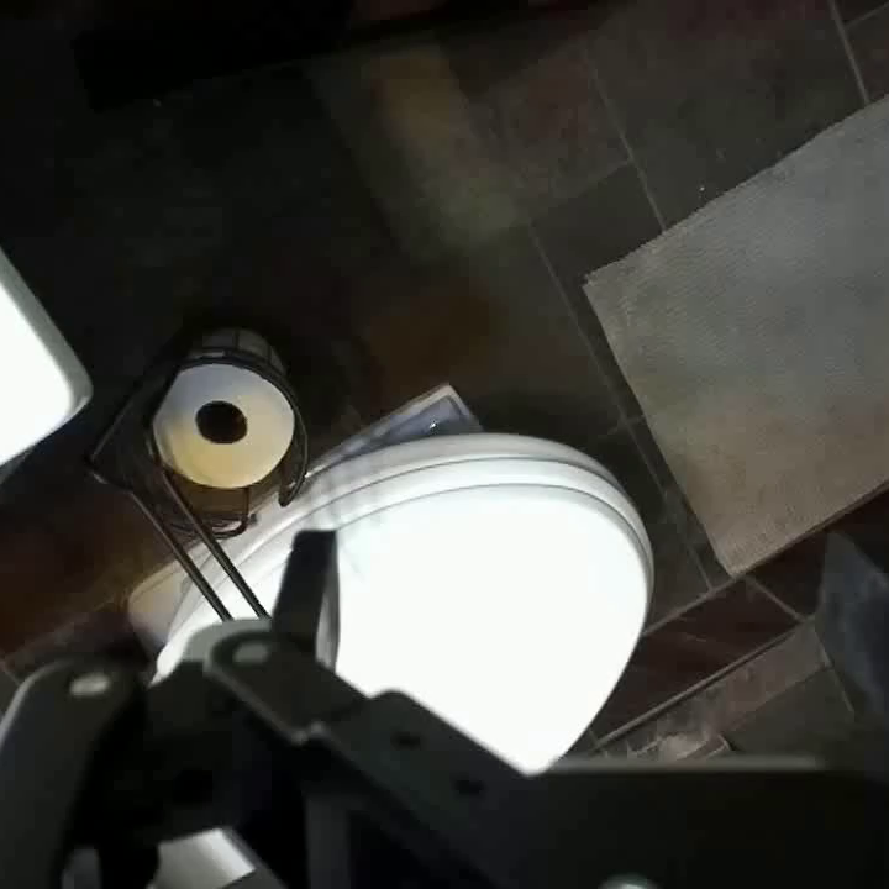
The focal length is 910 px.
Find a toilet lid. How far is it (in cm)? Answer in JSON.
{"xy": [494, 551], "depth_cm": 79.8}
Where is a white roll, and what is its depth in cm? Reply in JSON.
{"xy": [226, 415], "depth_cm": 87.6}
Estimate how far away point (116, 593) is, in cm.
115.6
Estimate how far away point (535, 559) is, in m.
0.809
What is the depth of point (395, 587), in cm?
79.1
